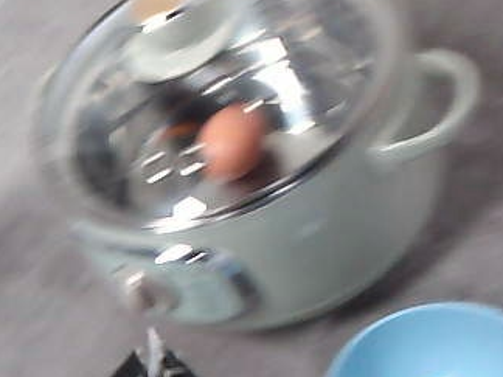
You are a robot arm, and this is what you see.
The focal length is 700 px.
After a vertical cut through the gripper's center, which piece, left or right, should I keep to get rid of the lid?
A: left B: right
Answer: A: left
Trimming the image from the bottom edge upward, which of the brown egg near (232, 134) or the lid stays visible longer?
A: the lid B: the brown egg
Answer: A: the lid
